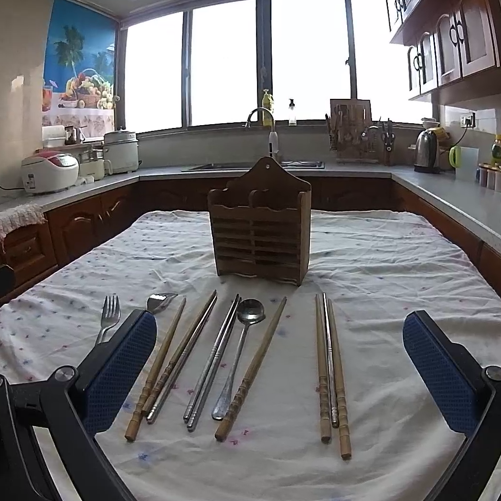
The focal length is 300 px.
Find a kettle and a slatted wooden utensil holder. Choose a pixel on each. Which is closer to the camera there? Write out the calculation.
Kettle: pixel (428, 149), depth ≈ 136.1 cm
Slatted wooden utensil holder: pixel (261, 228), depth ≈ 43.2 cm
Compare the depths: 43.2 < 136.1
Closer: slatted wooden utensil holder
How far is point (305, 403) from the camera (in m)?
0.223
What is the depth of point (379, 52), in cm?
186.6
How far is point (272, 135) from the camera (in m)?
1.840
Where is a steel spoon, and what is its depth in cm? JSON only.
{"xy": [251, 310], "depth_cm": 35.1}
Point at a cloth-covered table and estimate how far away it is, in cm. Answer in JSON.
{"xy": [392, 261], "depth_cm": 49.7}
